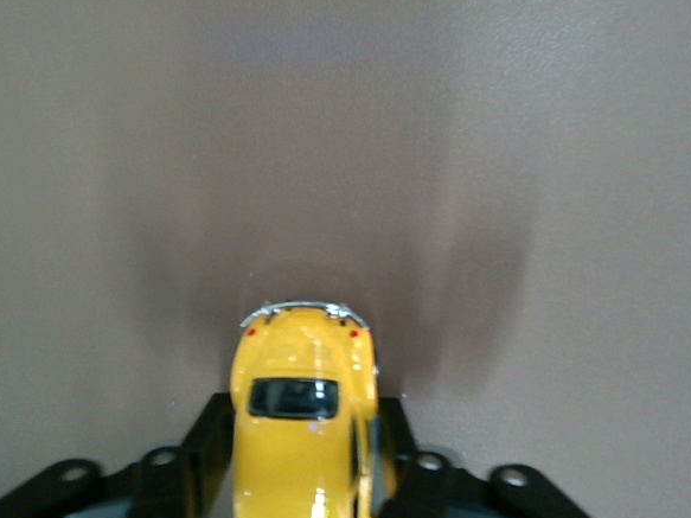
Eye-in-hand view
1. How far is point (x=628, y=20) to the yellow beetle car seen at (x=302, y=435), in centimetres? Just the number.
15
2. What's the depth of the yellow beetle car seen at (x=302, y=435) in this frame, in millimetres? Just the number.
128
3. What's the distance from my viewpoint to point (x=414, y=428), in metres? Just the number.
0.15
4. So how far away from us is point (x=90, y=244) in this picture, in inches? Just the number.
6
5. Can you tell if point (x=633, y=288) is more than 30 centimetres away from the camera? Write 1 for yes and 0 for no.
0
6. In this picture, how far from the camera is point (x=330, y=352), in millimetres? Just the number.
135
